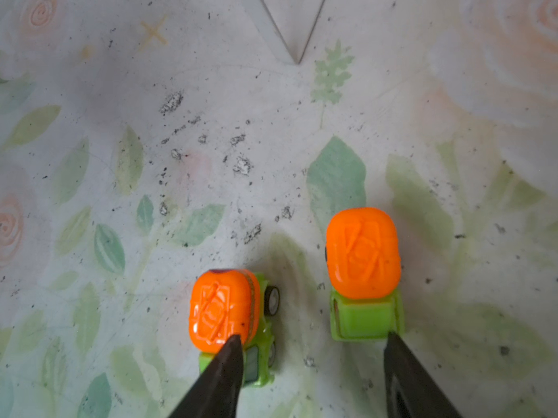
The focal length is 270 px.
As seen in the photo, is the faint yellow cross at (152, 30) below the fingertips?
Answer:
No.
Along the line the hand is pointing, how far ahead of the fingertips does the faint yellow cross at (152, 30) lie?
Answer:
163 millimetres ahead.
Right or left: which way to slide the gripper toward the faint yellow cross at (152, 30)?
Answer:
Left, as far as I can tell.
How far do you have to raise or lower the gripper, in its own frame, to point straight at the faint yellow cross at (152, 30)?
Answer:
Move the gripper 99 millimetres up.
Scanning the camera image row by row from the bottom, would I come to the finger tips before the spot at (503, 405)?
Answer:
No.
